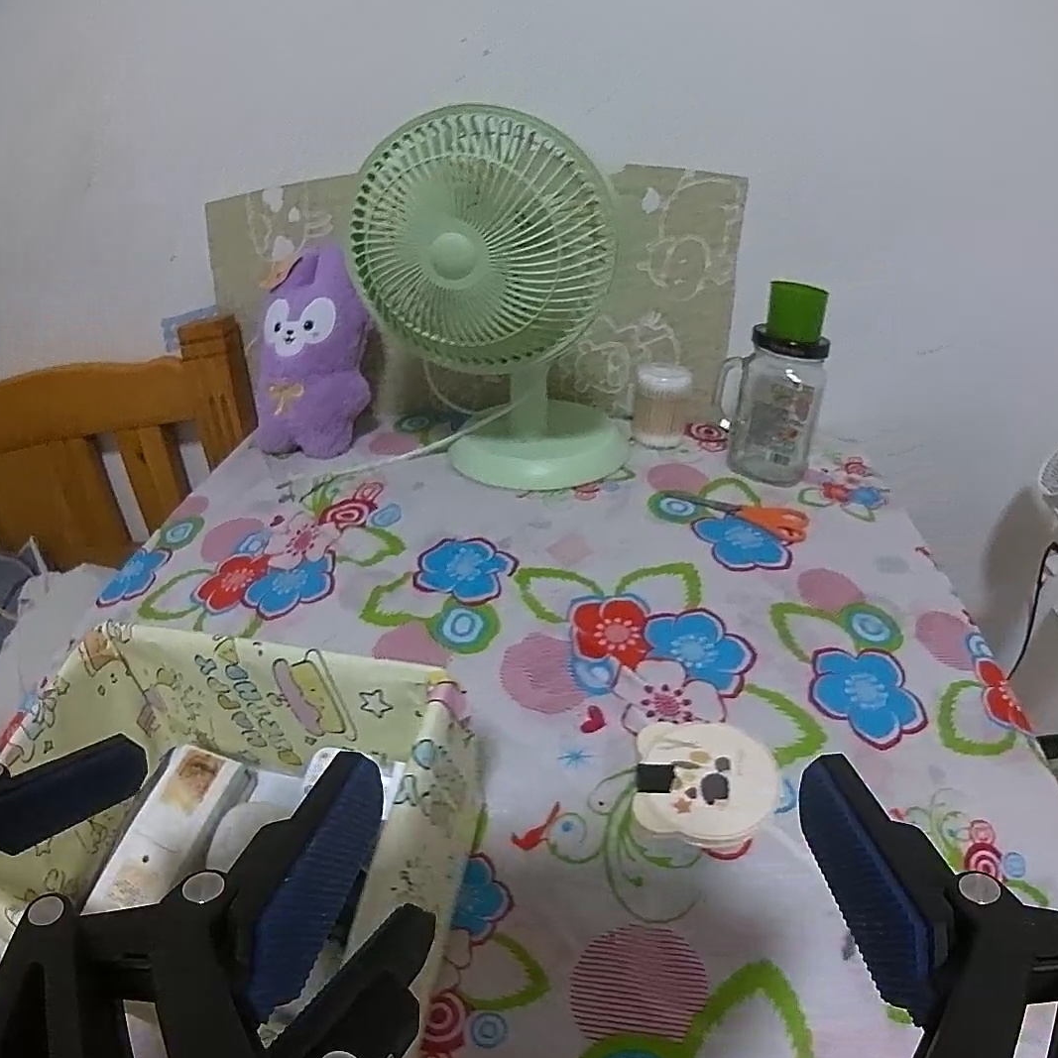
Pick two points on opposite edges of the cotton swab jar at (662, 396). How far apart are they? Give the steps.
Real size ≈ 8.4 cm
Edges: (661, 448), (663, 364)
Apparent size = sqrt((663 - 661)^2 + (448 - 364)^2) = 84 px
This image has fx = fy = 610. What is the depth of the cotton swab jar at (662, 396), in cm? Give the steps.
Distance from the camera = focal length * real size / apparent size = 610 * 8.4 / 84 = 61.0 cm
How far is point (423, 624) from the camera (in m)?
0.378
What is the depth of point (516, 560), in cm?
44.1
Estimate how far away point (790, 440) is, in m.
0.510
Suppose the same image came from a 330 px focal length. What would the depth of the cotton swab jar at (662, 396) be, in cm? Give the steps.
Distance from the camera = focal length * real size / apparent size = 330 * 8.4 / 84 = 33.0 cm
